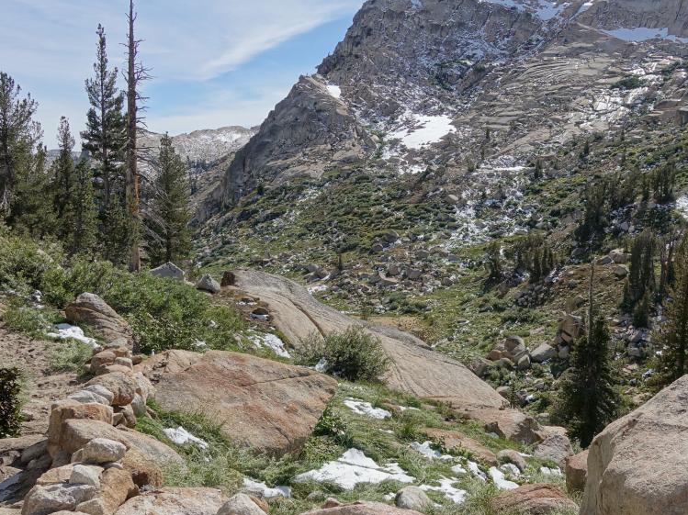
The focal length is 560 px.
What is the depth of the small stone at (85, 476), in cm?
366.8
